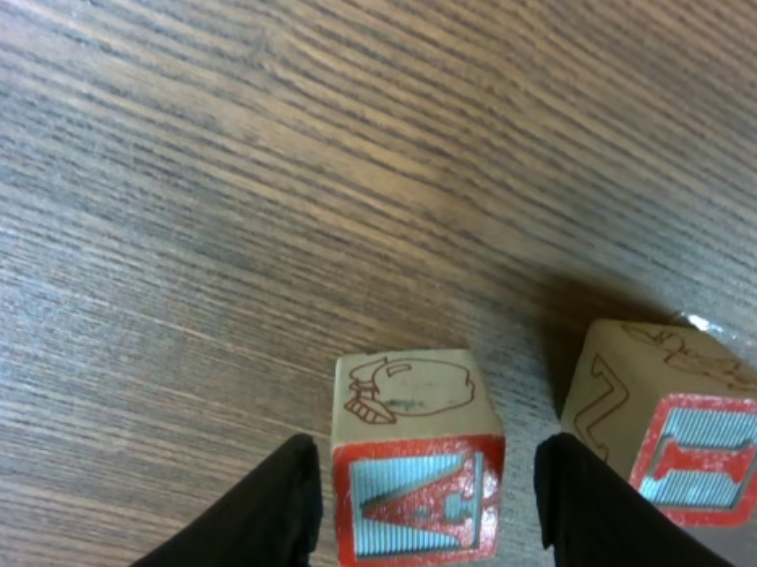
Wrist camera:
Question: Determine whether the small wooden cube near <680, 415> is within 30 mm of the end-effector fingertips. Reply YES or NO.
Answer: NO

